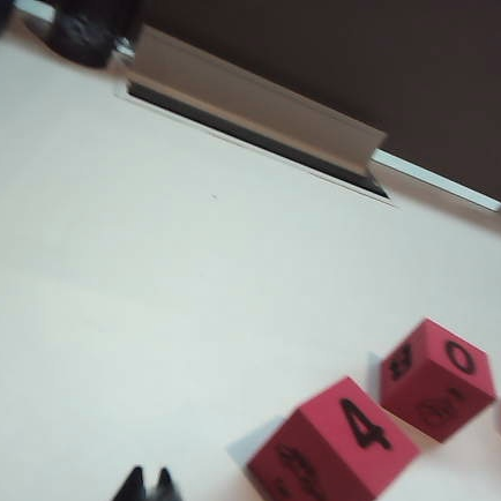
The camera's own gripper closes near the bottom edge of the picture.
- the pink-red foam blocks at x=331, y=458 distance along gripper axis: 10.1cm.
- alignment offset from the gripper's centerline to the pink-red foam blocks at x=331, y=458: Right 6.7cm, down 10.4cm.
